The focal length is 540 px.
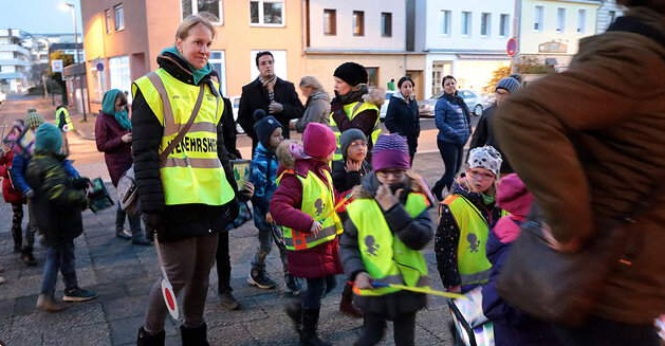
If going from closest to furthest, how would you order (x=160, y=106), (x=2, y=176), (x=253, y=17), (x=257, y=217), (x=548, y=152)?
1. (x=548, y=152)
2. (x=160, y=106)
3. (x=257, y=217)
4. (x=2, y=176)
5. (x=253, y=17)

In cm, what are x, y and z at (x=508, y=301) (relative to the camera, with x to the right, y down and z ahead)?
(47, 34, 146)

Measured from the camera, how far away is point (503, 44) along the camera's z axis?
38576 millimetres

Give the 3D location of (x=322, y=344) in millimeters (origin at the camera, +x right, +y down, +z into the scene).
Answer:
(-64, 1119, 3494)

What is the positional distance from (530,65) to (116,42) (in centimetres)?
2346

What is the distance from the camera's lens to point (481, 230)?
312cm

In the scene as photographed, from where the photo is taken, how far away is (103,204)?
455 cm

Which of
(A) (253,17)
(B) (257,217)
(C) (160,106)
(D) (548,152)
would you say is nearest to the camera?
(D) (548,152)

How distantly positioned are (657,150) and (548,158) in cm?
26

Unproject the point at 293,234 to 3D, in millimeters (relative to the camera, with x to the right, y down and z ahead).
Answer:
(-260, 405, 3530)

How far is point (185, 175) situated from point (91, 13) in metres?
34.4

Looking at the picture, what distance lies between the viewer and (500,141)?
53.7 inches

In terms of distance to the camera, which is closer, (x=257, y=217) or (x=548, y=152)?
(x=548, y=152)

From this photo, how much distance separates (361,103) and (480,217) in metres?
2.56

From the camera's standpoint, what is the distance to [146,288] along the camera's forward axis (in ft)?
15.2

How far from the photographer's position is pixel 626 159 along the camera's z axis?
4.22 feet

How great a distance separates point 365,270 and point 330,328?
130 centimetres

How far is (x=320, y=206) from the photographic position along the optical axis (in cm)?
361

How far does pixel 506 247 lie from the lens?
2444 millimetres

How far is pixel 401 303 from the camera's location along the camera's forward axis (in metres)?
2.73

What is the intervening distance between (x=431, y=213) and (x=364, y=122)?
7.40 ft

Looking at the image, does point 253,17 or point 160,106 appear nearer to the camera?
point 160,106

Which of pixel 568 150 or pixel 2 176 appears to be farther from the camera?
pixel 2 176
